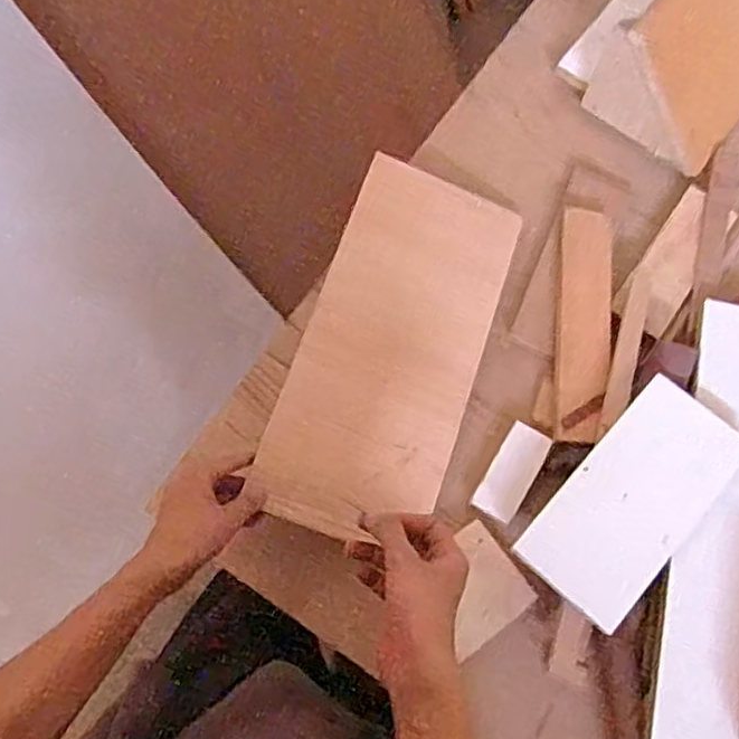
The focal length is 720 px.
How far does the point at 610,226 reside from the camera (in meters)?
0.783

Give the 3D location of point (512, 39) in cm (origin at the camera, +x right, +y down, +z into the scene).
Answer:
(17.1, -39.5, 85.5)

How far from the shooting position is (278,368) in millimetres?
722

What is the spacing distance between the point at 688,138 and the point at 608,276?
0.192 metres

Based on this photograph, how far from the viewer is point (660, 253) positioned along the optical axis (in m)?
0.771

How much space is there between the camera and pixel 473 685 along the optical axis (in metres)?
0.647

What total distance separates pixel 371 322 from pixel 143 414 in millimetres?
733

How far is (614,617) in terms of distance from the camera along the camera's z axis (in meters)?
0.616

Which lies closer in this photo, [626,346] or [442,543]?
[442,543]

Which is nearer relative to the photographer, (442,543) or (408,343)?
(442,543)

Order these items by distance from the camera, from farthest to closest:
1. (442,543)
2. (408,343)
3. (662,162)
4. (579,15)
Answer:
(579,15) → (662,162) → (408,343) → (442,543)

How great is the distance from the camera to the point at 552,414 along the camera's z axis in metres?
0.717

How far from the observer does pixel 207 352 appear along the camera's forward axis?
134.8 centimetres

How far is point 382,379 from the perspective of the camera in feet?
2.340

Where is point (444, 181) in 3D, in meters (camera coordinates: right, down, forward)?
(0.081, -0.203, 0.775)

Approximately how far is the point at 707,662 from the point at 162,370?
3.292 feet

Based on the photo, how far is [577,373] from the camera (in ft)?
2.379

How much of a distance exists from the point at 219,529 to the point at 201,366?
789mm

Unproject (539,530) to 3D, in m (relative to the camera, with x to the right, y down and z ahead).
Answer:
(0.155, 0.147, 0.653)

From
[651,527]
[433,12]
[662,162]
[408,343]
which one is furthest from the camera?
[433,12]

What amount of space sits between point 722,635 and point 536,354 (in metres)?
0.309

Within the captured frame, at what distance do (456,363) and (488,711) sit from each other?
1.062ft

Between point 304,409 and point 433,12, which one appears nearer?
point 304,409
